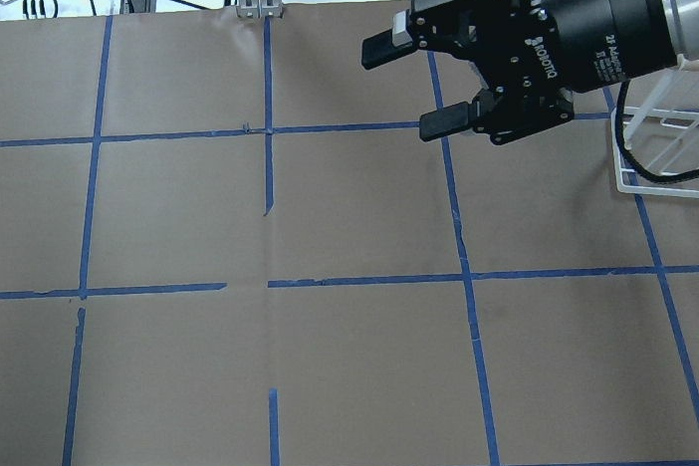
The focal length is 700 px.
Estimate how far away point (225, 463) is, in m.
0.795
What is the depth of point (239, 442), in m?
0.801
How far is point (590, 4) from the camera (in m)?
0.387
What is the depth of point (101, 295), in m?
0.896
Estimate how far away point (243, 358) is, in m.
0.844
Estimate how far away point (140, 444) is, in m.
0.805
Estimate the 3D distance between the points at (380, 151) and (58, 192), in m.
0.446
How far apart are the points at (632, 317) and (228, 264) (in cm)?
49.8
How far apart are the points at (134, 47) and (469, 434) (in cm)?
73.6
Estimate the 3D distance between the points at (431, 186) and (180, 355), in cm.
40.3
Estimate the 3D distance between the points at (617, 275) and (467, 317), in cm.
19.7
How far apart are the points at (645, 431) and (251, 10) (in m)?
0.779
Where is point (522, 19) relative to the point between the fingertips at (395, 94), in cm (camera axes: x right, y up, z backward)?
5.7, 1.8, 8.9
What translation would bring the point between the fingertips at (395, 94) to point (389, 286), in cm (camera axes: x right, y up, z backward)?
6.7, -13.3, -37.1
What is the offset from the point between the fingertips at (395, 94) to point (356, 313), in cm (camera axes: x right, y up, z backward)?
2.5, -16.6, -36.3
